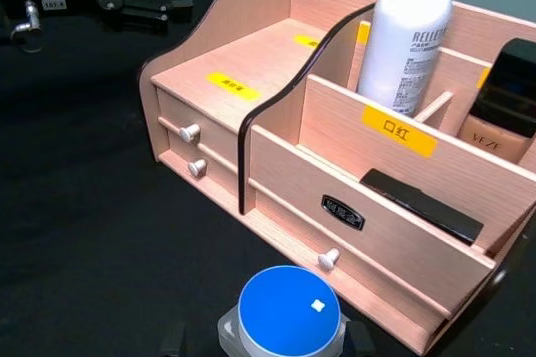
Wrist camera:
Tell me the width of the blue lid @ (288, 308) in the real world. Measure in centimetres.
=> 5.2 centimetres
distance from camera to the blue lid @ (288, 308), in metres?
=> 0.207 metres
